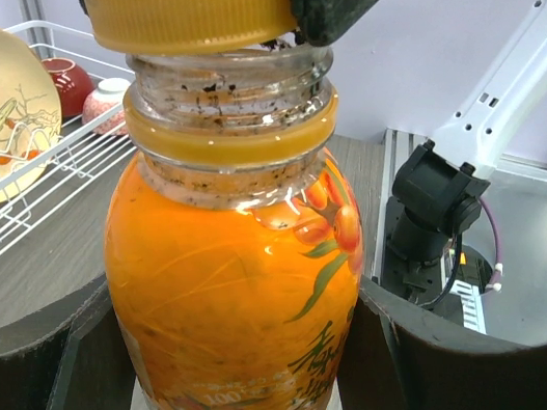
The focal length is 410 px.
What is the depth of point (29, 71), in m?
0.50
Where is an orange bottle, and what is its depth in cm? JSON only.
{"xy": [236, 248], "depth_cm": 7.4}
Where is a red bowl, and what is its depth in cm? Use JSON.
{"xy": [74, 84], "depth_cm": 64.6}
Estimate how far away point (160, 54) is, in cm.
6.1
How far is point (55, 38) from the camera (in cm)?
82.7
